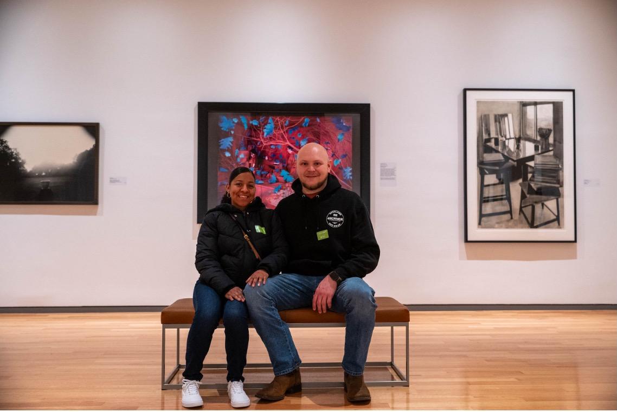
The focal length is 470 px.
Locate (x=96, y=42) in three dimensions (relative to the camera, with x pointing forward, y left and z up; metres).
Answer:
(5.00, 2.25, 1.73)

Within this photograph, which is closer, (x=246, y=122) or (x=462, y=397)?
(x=462, y=397)

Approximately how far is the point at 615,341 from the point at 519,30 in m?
3.32

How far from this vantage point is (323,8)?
5.09m

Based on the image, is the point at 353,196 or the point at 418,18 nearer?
the point at 353,196

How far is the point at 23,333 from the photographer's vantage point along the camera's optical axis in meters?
3.91

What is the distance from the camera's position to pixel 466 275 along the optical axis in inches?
198

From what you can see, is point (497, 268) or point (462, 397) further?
point (497, 268)

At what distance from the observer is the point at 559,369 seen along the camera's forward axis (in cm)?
291

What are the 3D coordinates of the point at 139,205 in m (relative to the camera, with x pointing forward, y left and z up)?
(4.96, 1.78, 0.00)

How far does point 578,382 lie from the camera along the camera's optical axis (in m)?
2.66

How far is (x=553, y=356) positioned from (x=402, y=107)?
9.44ft

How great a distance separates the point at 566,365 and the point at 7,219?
5218 millimetres

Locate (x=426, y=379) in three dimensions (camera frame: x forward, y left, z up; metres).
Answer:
(2.73, -0.68, -1.00)

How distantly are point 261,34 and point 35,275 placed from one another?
137 inches

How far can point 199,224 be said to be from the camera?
4.95 metres

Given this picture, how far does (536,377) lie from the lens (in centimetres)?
276

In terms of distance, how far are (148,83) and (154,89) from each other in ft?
0.31

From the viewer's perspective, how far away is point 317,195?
2748mm

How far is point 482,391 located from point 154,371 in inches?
74.9

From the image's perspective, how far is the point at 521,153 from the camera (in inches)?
197
